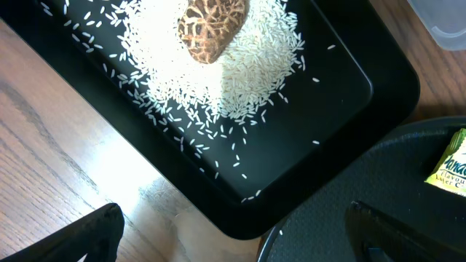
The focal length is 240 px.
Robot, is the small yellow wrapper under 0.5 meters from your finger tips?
Yes
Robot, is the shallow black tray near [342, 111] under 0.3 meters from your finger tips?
Yes
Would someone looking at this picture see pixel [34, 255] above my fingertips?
No
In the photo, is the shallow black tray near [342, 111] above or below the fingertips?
Above
